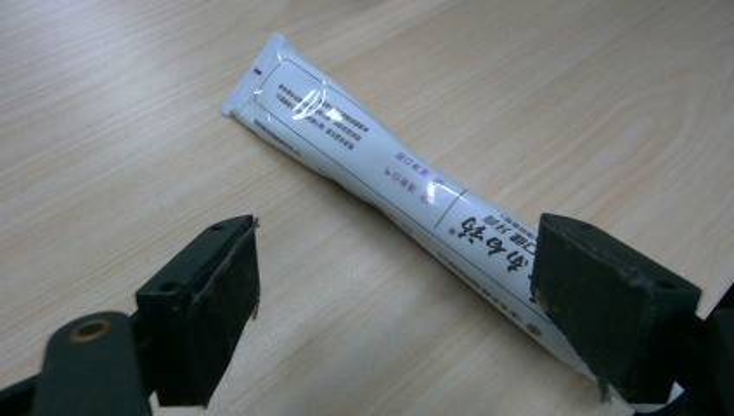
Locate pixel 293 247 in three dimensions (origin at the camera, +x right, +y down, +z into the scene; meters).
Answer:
(-0.029, 0.015, 0.146)

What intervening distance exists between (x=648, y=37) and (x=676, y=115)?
0.205ft

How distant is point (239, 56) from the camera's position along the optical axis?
0.206 metres

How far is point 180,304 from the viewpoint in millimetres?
61

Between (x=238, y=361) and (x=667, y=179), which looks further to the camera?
(x=667, y=179)

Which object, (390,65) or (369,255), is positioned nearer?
(369,255)

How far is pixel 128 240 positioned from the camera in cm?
14.7

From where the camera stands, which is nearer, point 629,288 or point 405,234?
point 629,288

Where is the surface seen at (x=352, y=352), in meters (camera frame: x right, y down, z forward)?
(-0.005, 0.048, 0.126)

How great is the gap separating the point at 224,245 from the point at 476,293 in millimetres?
94

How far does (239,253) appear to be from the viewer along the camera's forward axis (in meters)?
0.082

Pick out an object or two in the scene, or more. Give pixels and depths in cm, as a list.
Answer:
- toothpaste tube [390,174]: 13.4 cm

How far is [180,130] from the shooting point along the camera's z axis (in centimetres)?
17.7

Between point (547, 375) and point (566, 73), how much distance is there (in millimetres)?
154

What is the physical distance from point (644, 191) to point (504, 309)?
9.1 cm

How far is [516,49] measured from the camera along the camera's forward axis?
0.685ft

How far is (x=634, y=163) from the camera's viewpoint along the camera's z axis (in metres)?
0.167

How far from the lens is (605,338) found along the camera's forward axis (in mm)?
70
